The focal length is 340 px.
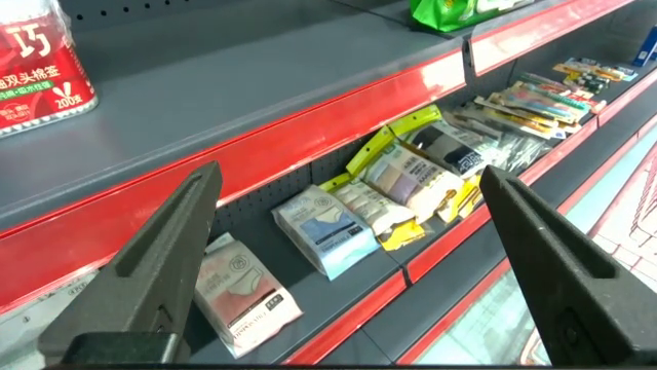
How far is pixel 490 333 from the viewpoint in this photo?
3.476 feet

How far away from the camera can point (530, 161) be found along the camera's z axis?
2.772 ft

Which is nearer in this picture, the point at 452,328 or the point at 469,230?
the point at 469,230

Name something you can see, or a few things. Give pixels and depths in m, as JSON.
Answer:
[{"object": "red-and-white canister", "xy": [41, 62], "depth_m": 0.221}]

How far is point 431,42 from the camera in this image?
33.1 centimetres

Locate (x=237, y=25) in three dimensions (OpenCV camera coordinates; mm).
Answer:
(-111, -207, 410)

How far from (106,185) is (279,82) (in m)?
0.148

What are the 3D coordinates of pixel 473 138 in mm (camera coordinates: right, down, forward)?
(332, -127, 770)

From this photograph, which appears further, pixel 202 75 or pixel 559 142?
pixel 559 142

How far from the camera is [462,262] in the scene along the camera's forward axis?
1088 mm

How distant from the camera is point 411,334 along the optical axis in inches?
36.90

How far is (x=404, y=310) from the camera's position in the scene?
985 mm

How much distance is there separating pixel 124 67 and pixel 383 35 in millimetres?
260

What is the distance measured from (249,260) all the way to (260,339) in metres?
0.137

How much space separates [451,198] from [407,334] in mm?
448

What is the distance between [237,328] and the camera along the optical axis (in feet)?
1.702

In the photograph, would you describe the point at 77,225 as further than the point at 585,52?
No

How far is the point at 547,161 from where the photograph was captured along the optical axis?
88.2 cm
